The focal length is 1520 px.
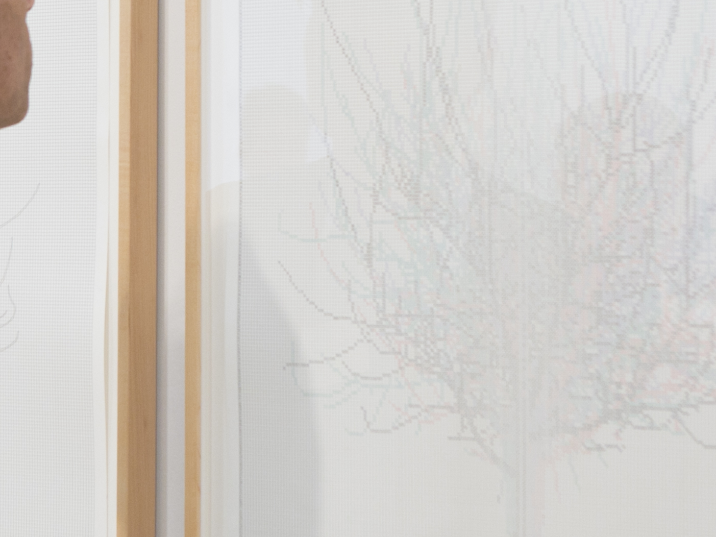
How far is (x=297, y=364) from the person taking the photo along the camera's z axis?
1298 mm

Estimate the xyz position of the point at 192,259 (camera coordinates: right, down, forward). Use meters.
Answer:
(-0.14, -0.01, 1.32)

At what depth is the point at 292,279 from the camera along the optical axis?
4.25 ft

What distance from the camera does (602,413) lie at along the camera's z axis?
123 cm

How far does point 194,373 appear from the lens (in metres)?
1.32

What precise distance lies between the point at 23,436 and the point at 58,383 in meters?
0.06

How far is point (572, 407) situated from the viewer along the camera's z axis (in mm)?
1231

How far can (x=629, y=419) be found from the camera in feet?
4.00

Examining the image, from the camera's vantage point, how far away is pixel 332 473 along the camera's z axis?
1292 millimetres

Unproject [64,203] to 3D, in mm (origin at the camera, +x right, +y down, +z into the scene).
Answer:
(-264, -58, 1353)

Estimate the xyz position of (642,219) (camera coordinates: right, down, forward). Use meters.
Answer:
(0.22, -0.04, 1.21)

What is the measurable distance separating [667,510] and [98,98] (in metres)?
0.59

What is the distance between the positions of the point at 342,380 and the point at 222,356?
110 millimetres

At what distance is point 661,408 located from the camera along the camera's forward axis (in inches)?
47.8

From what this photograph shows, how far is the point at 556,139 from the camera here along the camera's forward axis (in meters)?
1.23

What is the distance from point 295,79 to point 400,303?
0.21m

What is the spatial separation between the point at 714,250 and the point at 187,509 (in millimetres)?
490

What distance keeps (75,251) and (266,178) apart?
0.19m
